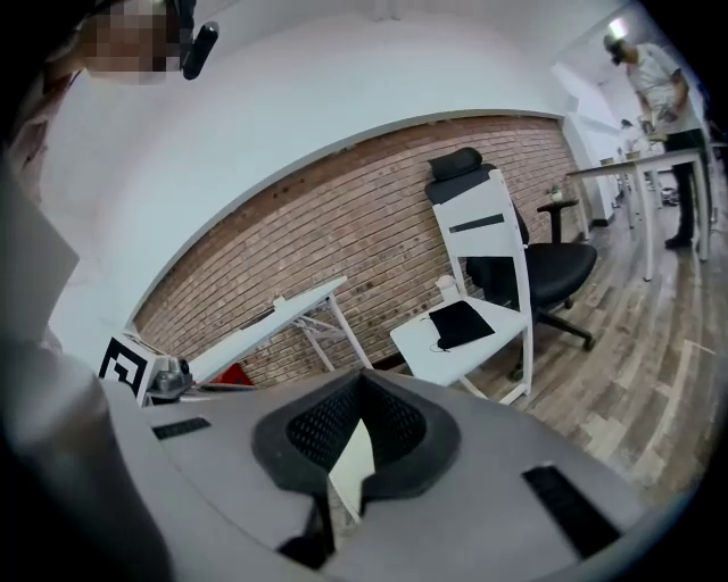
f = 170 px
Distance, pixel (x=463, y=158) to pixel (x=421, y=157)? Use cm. About 26 cm.
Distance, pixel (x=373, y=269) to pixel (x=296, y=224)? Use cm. About 54 cm.
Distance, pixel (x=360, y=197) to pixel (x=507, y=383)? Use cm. About 124 cm.
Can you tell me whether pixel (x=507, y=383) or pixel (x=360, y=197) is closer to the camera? Pixel (x=507, y=383).
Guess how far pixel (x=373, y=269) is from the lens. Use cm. About 101 cm.
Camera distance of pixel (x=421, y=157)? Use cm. About 90 cm.
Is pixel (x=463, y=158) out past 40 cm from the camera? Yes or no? Yes.
